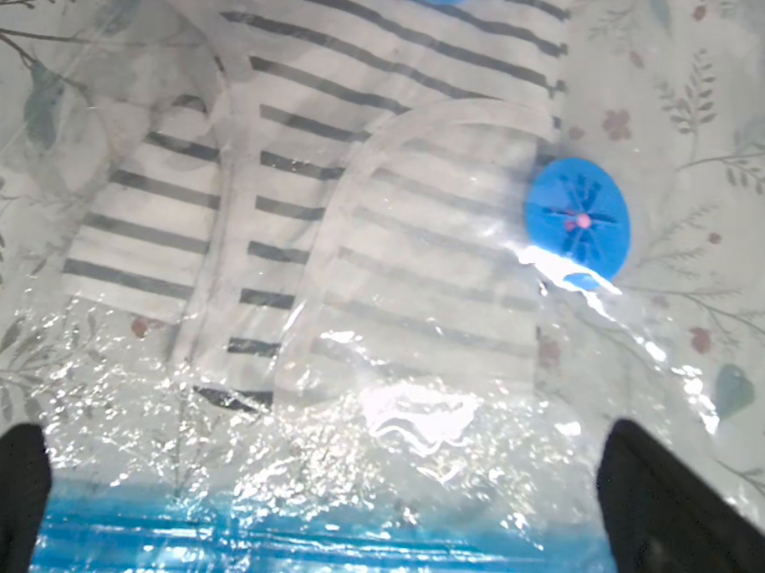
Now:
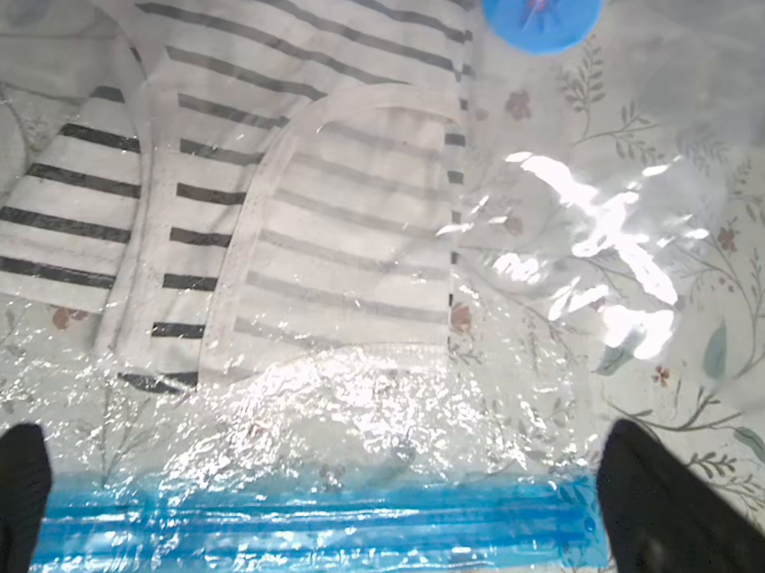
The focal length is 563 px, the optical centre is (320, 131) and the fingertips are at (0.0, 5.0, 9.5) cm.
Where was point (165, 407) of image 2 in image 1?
[239, 425]
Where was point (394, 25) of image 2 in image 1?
[483, 36]
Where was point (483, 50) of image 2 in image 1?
[579, 64]
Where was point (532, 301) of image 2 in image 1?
[628, 339]
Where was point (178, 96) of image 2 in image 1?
[259, 107]
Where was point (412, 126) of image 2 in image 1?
[501, 144]
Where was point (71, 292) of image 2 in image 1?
[150, 301]
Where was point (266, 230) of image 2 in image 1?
[344, 249]
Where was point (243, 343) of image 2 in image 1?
[320, 366]
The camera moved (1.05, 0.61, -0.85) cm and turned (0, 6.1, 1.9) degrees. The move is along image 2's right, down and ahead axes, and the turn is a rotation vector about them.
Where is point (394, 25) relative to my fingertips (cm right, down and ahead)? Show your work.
Same point in image 1: (483, 36)
Lens distortion: small
Corrected for the turn = (483, 36) rotated by (0, -6.1, -1.9) degrees = (417, 34)
Shift in x = 417 - 394 = 23 px
Pixels from centre = 417 - 320 = 97 px
Depth = (focal length × move right - pixels from centre × move ahead) / shift = (563 × 1.05 - 97 × (-0.85)) / 23 = (591.15 - (-82.45)) / 23 = 673.6 / 23 = 29.3 cm
Right of the camera ≈ 3.8 cm
Down from the camera ≈ -5.2 cm
Offset = (right, down, depth) - fingertips = (3.8, -5.2, 29.3) - (0.0, 5.0, 9.5) = (3.8, -10.2, 19.8) cm
Between the fingers? no
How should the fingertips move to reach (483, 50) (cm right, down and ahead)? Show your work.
Same point in image 1: (579, 64)
Lens distortion: small
Corrected for the turn = (579, 64) rotated by (0, -6.1, -1.9) degrees = (507, 60)
Shift in x = 507 - 483 = 24 px
Pixels from centre = 507 - 320 = 187 px
Depth = (focal length × move right - pixels from centre × move ahead) / shift = (563 × 1.05 - 187 × (-0.85)) / 24 = (591.15 - (-158.95)) / 24 = 750.1 / 24 = 31.3 cm
Right of the camera ≈ 9.0 cm
Down from the camera ≈ -4.2 cm
Offset = (right, down, depth) - fingertips = (9.0, -4.2, 31.3) - (0.0, 5.0, 9.5) = (9.0, -9.2, 21.8) cm
Between the fingers? no
